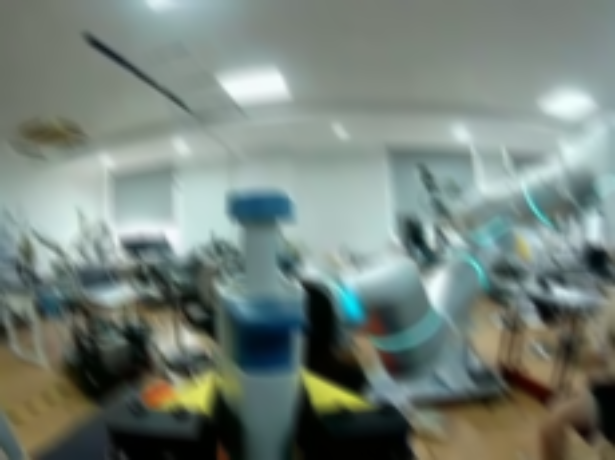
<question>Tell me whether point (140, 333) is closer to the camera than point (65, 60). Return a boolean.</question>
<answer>false</answer>
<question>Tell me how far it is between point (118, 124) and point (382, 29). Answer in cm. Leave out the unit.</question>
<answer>324</answer>
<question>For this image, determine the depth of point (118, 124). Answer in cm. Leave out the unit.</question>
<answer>346</answer>
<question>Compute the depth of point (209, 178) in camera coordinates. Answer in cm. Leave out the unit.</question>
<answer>536</answer>
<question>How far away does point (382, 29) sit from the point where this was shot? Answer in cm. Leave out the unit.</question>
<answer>207</answer>
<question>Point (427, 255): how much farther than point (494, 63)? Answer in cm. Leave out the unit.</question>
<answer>226</answer>
